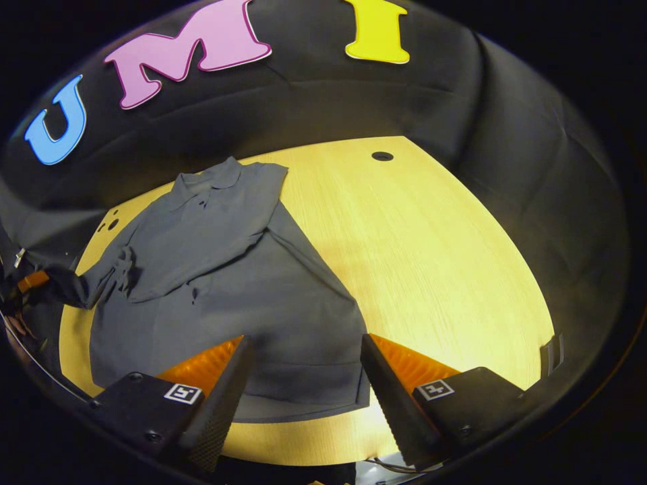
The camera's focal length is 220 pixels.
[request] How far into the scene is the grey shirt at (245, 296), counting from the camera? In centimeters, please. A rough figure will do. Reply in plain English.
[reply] From the lens, the grey shirt at (245, 296) is about 27 cm away.
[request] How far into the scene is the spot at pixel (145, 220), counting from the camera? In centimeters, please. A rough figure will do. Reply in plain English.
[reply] From the lens, the spot at pixel (145, 220) is about 42 cm away.
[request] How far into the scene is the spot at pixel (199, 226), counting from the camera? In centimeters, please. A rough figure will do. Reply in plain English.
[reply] From the lens, the spot at pixel (199, 226) is about 38 cm away.
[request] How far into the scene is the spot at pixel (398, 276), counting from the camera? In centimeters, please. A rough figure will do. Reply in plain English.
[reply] From the lens, the spot at pixel (398, 276) is about 28 cm away.
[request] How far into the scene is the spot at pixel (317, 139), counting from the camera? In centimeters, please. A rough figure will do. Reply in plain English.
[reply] From the lens, the spot at pixel (317, 139) is about 55 cm away.
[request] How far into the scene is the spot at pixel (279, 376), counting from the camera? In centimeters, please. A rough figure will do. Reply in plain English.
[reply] From the lens, the spot at pixel (279, 376) is about 20 cm away.
